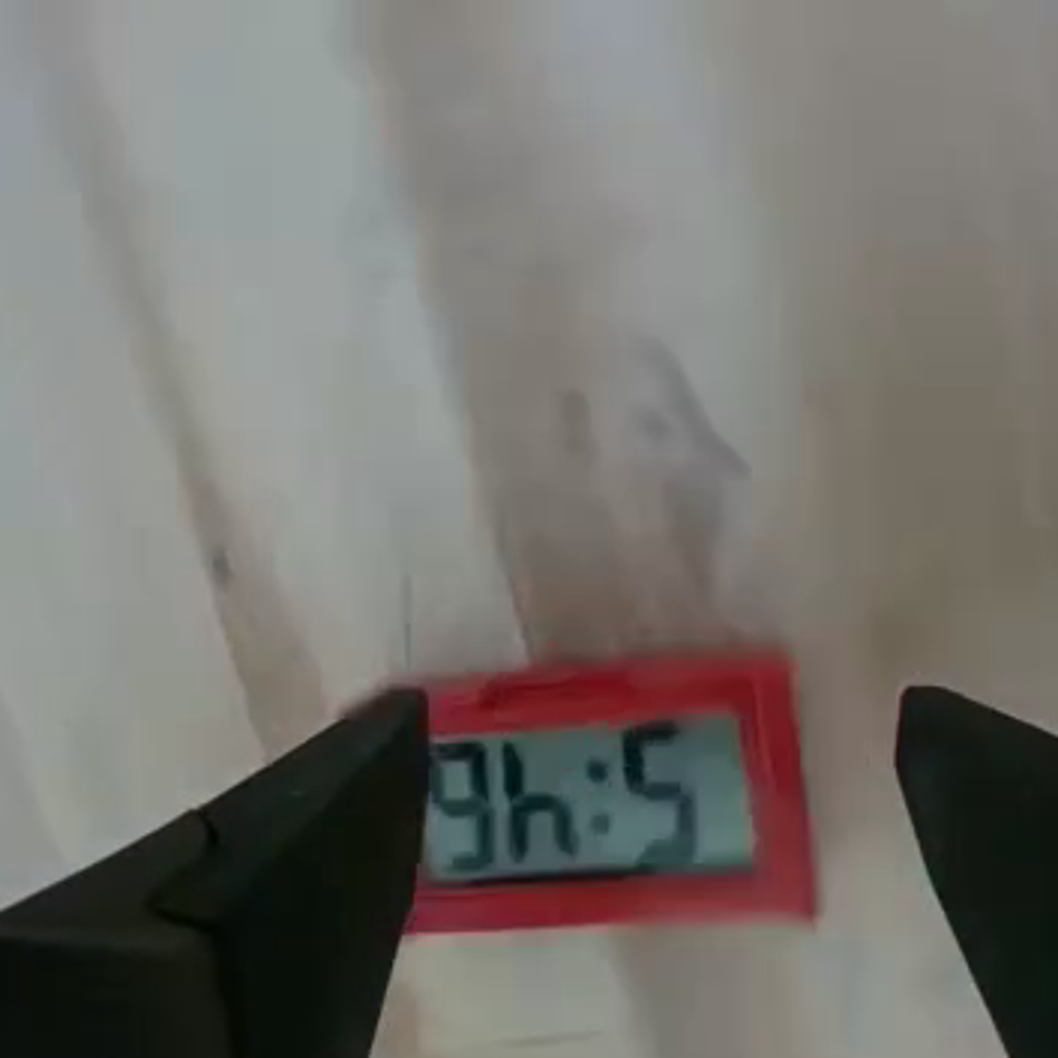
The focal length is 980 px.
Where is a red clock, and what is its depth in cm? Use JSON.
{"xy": [606, 795], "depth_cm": 13.8}
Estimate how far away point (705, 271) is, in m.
0.12
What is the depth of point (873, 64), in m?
0.12
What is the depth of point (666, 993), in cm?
14.4
